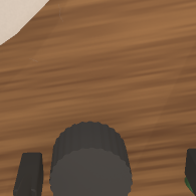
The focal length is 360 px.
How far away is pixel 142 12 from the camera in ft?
0.455

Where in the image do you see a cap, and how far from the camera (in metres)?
[89, 169], 0.144 metres

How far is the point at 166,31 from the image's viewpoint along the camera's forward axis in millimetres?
143

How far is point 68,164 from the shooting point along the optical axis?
142 mm

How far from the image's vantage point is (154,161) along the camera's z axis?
0.169 metres

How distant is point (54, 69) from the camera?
0.147 metres

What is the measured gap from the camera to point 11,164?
16.6 centimetres

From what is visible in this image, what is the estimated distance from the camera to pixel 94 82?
15.0 cm
